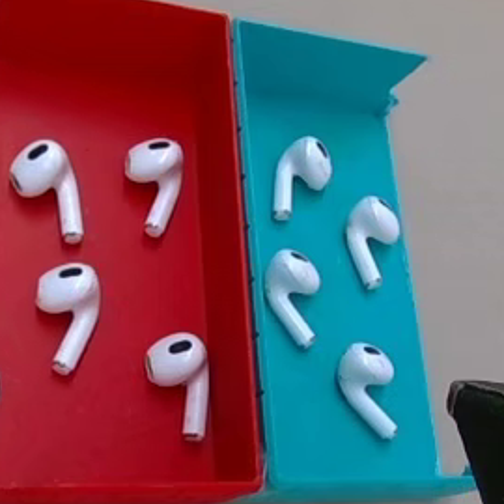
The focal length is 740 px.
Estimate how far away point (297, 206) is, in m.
0.25
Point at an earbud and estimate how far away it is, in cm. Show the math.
Location: (42, 170)
Opposite edges: (22, 151), (81, 213)
Size in the image = √((81 - 22)² + (213 - 151)²) = 86 px
Actual size ≈ 2.5 cm
Distance from the camera = focal length × actual size / size in the image = 740 × 2.5 / 86 = 21.5 cm
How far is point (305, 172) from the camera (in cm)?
25.0
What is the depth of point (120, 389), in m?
0.21
